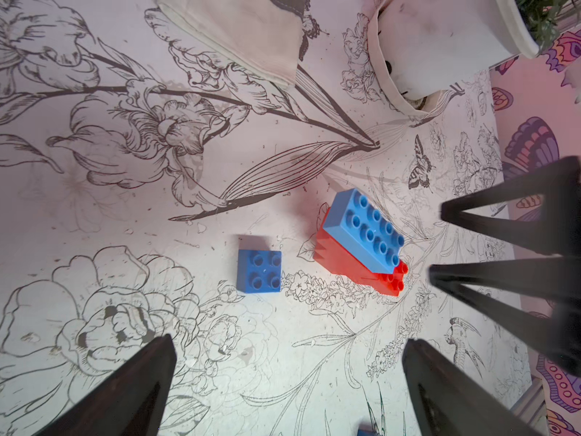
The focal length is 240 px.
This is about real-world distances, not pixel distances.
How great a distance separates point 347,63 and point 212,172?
0.761 feet

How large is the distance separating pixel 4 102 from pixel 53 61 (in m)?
0.04

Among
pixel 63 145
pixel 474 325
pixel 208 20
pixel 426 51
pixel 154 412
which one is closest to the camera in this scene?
pixel 154 412

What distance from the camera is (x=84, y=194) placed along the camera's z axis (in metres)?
0.16

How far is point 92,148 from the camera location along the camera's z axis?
16.0cm

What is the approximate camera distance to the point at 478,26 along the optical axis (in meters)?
0.26

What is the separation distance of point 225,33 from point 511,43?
29.8 cm

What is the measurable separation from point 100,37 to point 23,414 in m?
0.22

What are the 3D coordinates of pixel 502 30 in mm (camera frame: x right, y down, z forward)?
(218, -181, 248)

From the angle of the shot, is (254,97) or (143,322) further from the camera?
(254,97)

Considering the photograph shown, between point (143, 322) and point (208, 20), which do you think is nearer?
point (143, 322)

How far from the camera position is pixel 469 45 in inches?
10.77

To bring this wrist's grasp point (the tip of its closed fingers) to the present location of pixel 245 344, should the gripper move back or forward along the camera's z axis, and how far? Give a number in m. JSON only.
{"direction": "forward", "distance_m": 0.107}

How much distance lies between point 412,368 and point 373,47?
36.5 cm

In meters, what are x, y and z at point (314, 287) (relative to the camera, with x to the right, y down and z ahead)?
(0.024, 0.066, 0.247)

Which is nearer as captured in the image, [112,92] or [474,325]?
[112,92]

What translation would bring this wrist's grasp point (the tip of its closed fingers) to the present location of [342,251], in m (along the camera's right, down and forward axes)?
(0.043, -0.022, 0.110)

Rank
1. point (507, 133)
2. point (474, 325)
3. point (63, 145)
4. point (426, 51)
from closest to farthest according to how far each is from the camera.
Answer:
point (63, 145) → point (426, 51) → point (474, 325) → point (507, 133)

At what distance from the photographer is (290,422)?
8.60 inches

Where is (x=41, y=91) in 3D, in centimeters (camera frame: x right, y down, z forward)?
(-15.4, -7.3, 14.9)

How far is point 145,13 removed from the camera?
186 mm

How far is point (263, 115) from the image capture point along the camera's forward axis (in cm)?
23.5

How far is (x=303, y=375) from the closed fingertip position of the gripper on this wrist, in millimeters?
161

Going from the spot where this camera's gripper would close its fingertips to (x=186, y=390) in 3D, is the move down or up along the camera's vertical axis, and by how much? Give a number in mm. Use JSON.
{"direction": "down", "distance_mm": 67}

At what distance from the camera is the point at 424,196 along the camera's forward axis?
379 millimetres

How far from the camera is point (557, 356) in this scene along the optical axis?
130mm

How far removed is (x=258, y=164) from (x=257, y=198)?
0.03 m
